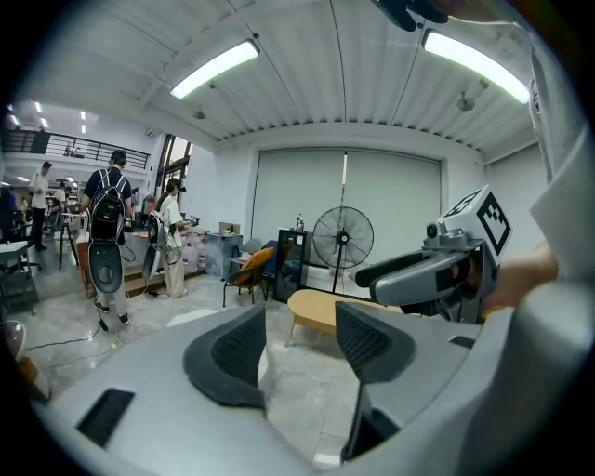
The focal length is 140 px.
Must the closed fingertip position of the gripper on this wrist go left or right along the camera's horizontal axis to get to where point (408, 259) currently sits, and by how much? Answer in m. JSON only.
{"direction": "right", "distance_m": 0.141}

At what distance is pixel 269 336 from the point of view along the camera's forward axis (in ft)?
3.903

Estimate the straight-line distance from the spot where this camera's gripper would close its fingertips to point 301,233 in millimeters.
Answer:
1576

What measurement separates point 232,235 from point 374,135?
277.5 cm

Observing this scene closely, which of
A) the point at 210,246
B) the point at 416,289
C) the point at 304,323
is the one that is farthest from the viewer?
the point at 210,246

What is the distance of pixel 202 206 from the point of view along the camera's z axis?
2.795 meters

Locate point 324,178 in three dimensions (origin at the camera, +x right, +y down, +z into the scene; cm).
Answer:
(43.6, -96.3, 217.3)

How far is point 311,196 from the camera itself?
225.4 cm

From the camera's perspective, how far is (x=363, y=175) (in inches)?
79.10

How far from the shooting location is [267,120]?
74.67 inches

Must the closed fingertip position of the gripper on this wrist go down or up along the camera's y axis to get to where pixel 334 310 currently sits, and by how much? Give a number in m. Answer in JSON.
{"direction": "down", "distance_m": 0.566}

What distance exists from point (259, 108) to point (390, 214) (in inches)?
100.42

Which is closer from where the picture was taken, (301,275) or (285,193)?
(301,275)

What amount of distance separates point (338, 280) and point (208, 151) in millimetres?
3556

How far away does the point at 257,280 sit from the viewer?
1.559 metres

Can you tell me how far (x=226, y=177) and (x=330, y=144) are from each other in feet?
6.805

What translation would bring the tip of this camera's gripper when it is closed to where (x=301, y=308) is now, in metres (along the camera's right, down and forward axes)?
(0.020, 0.534, 0.966)

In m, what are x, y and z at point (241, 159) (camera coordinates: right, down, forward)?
(-1.107, -1.506, 2.414)

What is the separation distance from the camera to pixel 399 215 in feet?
6.205

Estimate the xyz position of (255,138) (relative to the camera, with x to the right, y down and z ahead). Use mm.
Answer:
(-795, -1826, 2215)

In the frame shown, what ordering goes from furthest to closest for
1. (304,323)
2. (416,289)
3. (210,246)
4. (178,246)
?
(210,246), (178,246), (304,323), (416,289)

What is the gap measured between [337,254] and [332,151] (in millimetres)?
1711

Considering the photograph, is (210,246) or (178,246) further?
(210,246)

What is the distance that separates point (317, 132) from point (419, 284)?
8.157 ft

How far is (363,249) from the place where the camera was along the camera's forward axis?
5.188 ft

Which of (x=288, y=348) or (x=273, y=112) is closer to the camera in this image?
(x=288, y=348)

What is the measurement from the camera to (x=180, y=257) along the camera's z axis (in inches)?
58.74
